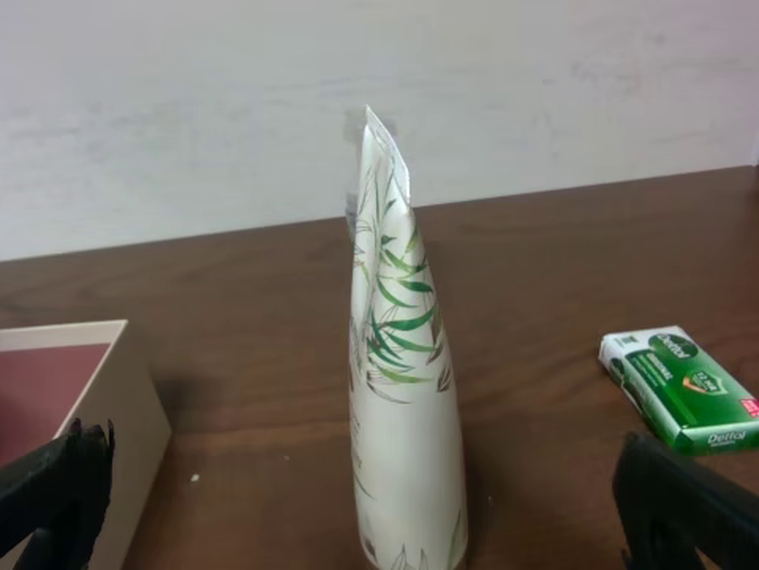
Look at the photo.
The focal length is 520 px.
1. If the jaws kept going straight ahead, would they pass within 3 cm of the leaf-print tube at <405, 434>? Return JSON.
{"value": false}
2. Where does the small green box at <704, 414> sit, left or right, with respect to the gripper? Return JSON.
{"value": "right"}
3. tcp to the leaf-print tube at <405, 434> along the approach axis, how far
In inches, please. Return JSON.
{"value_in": 2.7}
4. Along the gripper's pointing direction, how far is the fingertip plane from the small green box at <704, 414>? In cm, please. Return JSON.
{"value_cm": 15.0}
